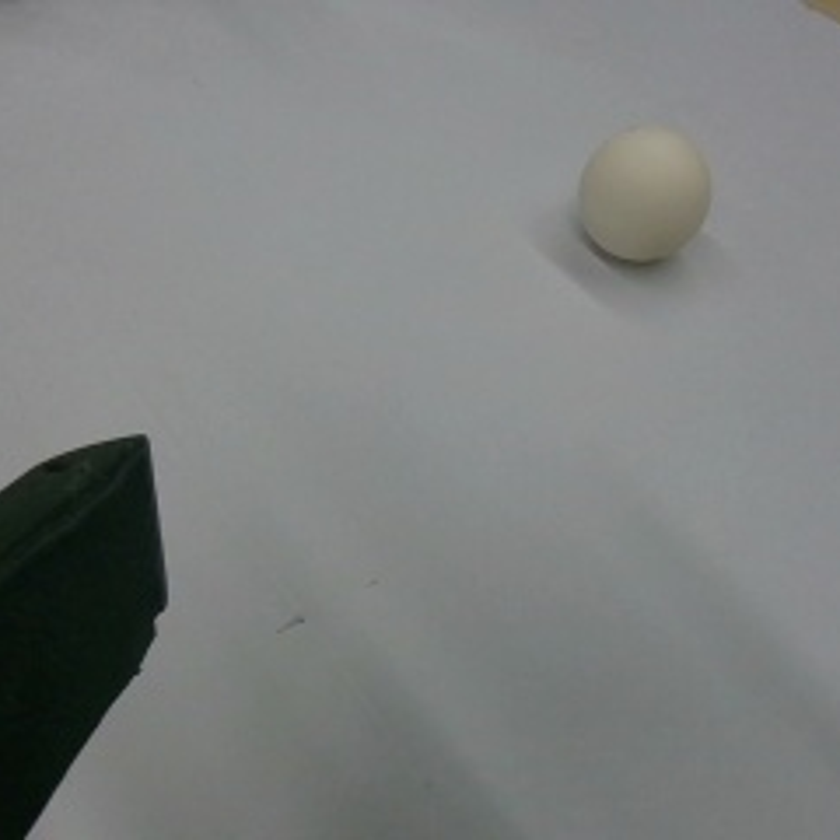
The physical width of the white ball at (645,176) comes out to 38 mm.
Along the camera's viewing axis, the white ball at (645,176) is 218 mm out.
